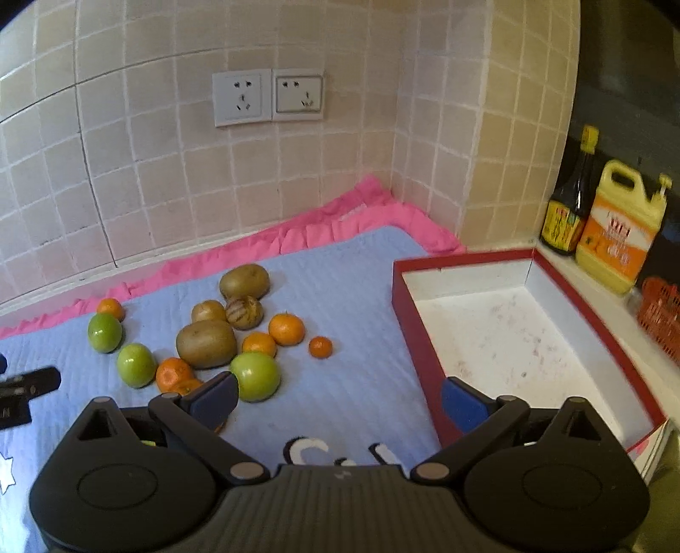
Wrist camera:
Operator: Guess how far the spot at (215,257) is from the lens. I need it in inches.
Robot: 19.0 in
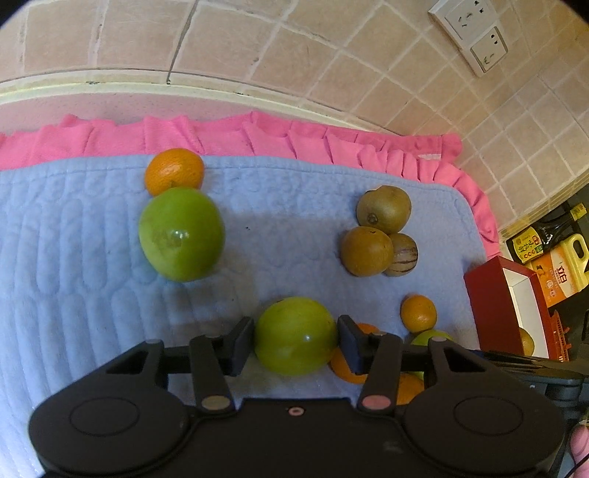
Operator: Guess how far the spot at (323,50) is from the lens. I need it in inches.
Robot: 8.6 in
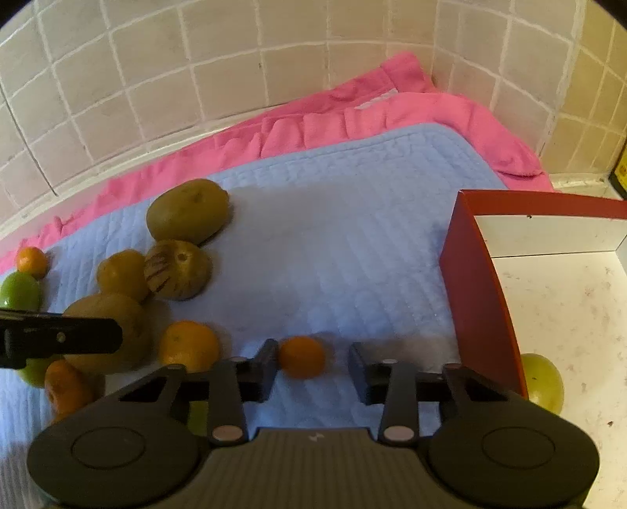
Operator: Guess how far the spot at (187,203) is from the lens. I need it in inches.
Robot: 7.6 in
